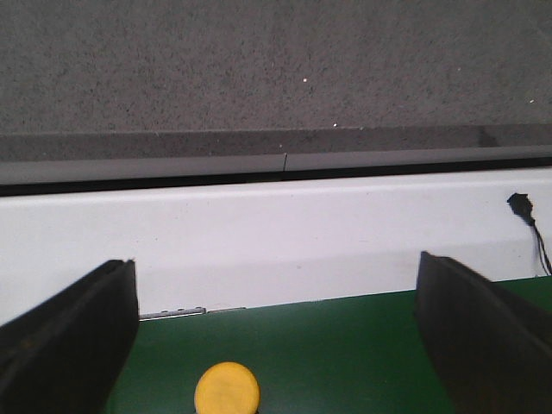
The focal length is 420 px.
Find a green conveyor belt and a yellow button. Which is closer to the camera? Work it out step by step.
Green conveyor belt: at (348, 355), depth ≈ 34.6 cm
Yellow button: at (227, 390), depth ≈ 29.2 cm
Depths: 29.2 < 34.6
Answer: yellow button
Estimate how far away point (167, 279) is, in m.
0.44
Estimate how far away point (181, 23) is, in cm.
54.9
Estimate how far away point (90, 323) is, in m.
0.09
